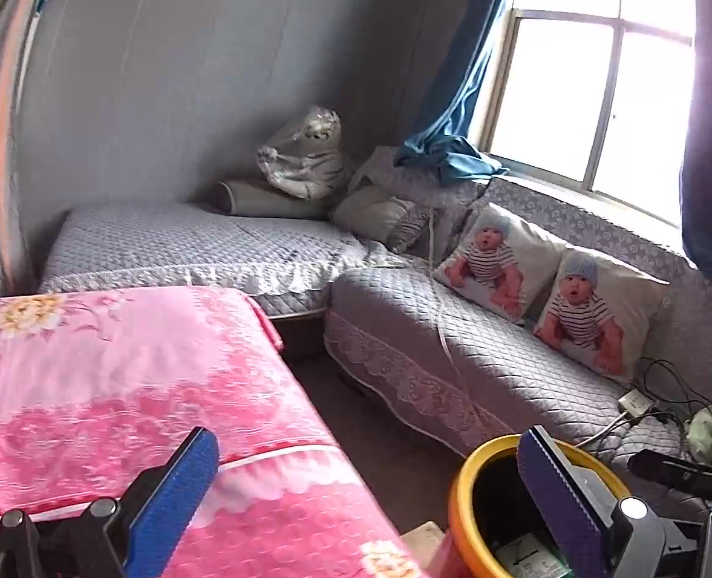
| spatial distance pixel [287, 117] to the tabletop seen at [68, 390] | 77.2 inches. |
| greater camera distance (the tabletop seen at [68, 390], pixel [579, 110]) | Pixel [579, 110]. |
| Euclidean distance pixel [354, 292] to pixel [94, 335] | 33.4 inches. |
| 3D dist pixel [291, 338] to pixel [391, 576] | 43.1 inches. |
